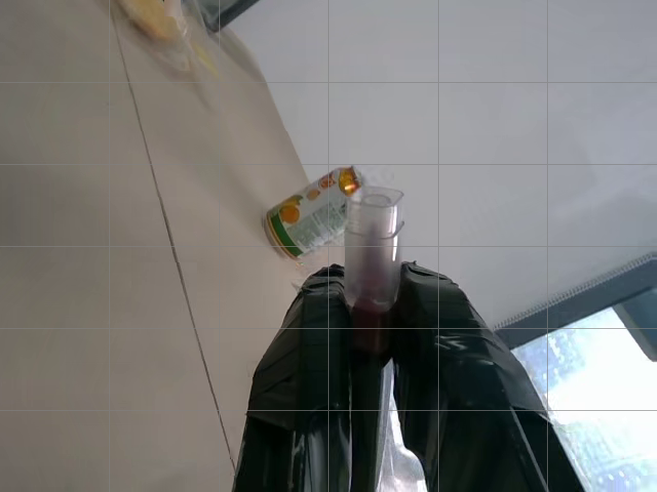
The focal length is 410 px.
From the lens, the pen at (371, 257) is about 7.6cm away.
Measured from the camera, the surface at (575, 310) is 82.0cm away.
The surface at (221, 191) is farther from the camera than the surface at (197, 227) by 8.1cm.
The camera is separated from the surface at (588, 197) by 80.0cm.
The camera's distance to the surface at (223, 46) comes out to 68.8cm.
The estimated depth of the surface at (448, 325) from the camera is 6.6cm.
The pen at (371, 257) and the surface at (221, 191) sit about 32.5cm from each other.
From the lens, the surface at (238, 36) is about 79.6cm away.
